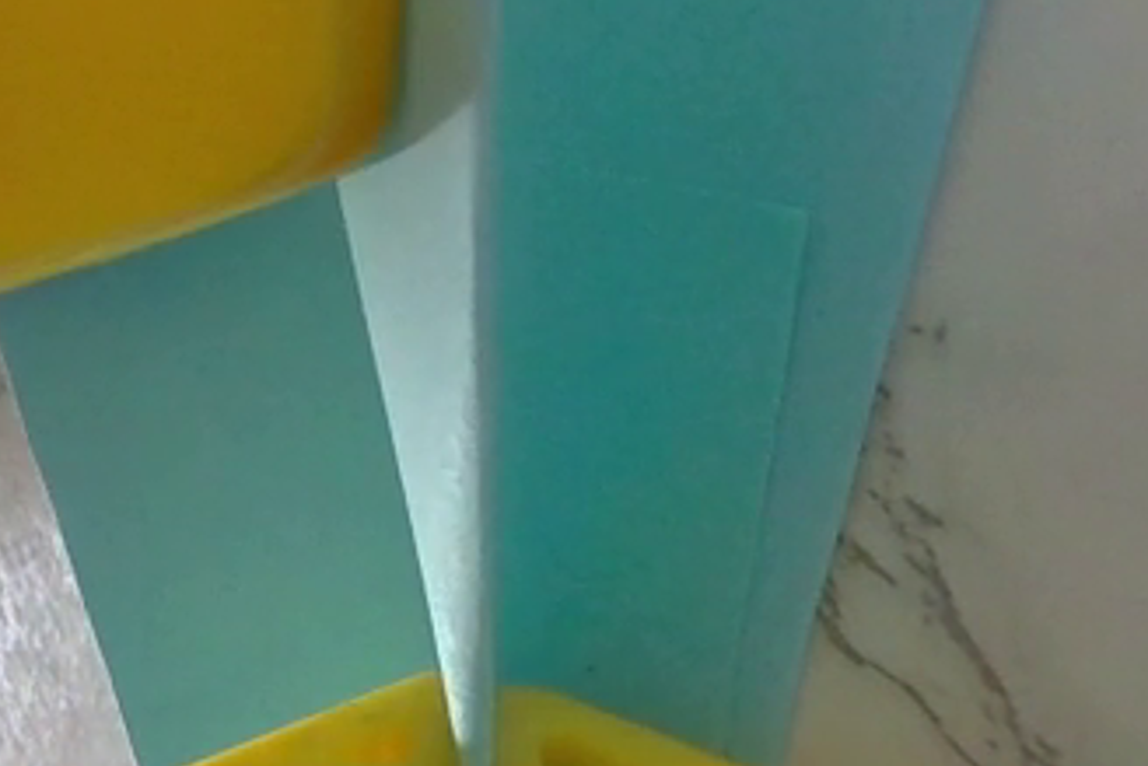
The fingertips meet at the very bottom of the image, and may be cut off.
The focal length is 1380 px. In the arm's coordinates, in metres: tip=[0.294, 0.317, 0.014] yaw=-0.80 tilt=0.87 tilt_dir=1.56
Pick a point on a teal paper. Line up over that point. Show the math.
Teal paper: pixel (201, 400)
Spot straight below the gripper: (535, 738)
Error right in the picture ≈ -0.033 m
Error up in the picture ≈ 0.024 m
Picture right, in the arm's axes = (cos(yaw), sin(yaw)) = (cos(-0.80), sin(-0.80)) = (0.697, -0.717)
Picture up, in the arm's axes = (-sin(yaw), cos(yaw)) = (0.717, 0.697)
Move = error right * picture right + error up * picture up = -0.033 * (0.697, -0.717) + 0.024 * (0.717, 0.697) = (-0.006, 0.040) m
New position = tip + move = (0.294, 0.317) + (-0.006, 0.040) = (0.288, 0.357) m
Length of the move = sqrt((-0.006)^2 + 0.040^2) = 0.040 m
Lined up to begin with (within 0.02 m)? 0.040 >= 0.02, so no
